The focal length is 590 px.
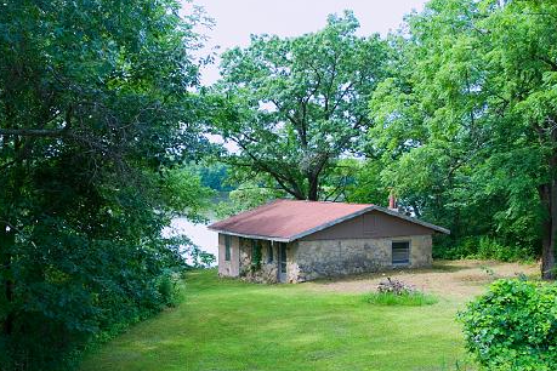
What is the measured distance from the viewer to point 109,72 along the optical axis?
10382 millimetres

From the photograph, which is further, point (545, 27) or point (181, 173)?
point (181, 173)

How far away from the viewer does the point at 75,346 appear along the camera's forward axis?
12.5 m

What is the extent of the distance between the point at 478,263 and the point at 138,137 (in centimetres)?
2497

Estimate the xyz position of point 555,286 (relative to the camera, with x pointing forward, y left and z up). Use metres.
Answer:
(9.73, -4.41, -1.64)

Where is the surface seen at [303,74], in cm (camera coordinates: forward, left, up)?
(3539, -141, 638)

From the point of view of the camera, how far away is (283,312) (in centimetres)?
1968

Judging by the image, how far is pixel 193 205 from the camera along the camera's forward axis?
25688mm

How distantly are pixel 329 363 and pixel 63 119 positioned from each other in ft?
24.6

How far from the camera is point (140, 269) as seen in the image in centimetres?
1155

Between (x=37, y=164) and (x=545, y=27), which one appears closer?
(x=37, y=164)

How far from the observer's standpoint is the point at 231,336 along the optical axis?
16.4 metres

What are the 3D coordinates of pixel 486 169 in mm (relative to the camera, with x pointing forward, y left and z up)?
(21965, -7375, 538)

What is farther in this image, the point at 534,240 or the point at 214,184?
the point at 214,184

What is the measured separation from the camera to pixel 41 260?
34.8ft

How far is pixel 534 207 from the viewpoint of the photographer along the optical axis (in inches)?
922

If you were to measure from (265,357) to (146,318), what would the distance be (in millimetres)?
6994

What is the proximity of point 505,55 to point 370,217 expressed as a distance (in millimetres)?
10635

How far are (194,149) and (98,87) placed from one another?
217 cm

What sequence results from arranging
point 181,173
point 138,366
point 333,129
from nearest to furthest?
point 138,366
point 181,173
point 333,129

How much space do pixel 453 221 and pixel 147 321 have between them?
2129 cm

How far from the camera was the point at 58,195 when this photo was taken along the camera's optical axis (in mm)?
11275

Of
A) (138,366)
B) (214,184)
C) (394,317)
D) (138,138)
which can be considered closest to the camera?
(138,138)
